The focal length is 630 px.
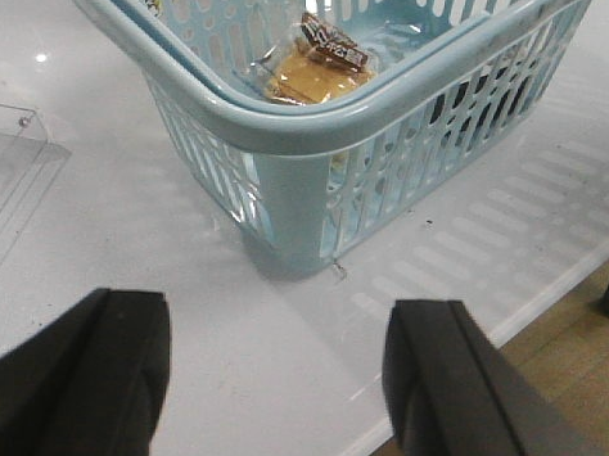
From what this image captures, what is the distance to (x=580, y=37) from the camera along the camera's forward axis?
565 mm

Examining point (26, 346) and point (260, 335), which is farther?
point (260, 335)

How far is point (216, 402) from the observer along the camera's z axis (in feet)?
1.277

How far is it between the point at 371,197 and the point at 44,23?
402 mm

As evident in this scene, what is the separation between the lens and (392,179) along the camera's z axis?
396mm

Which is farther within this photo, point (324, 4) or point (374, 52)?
point (374, 52)

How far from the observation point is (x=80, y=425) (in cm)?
8.0

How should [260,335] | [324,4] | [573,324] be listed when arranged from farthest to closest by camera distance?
[573,324]
[324,4]
[260,335]

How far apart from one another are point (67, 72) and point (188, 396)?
1.080 ft

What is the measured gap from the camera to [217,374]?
15.71 inches

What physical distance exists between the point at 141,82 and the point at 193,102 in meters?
0.296

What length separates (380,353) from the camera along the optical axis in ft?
1.327

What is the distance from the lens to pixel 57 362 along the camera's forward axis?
0.284ft

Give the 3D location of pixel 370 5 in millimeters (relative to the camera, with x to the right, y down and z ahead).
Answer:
(59, -198, 555)

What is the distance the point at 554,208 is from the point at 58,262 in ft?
1.174

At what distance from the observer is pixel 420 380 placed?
0.092 meters

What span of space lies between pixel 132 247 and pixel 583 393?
101.6 centimetres

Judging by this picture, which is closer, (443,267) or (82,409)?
(82,409)

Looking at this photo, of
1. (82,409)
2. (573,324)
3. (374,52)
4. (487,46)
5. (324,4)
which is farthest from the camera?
(573,324)

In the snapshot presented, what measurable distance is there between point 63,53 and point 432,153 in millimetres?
368

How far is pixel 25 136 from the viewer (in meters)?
0.517

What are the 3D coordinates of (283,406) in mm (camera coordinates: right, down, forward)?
(-13, 107, 387)

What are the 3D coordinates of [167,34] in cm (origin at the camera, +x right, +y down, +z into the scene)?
(-6.6, -9.3, 29.7)
